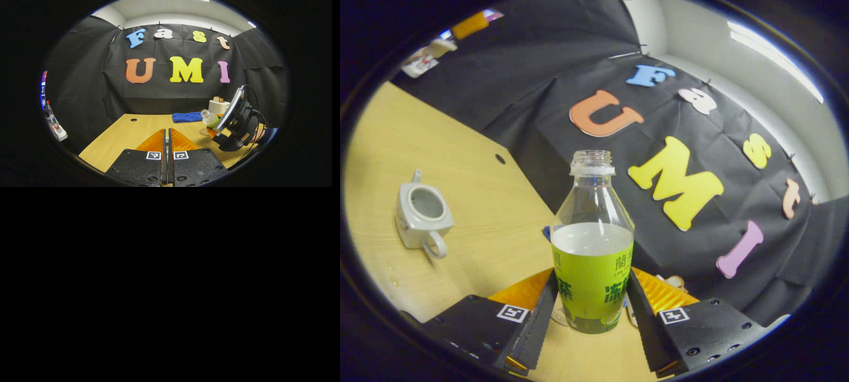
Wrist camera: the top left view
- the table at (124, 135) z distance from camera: 354 mm.
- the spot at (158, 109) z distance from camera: 706 mm.
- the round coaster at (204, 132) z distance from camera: 399 mm.
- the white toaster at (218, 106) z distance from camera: 551 mm.
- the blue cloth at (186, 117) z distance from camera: 583 mm.
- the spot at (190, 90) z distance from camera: 712 mm.
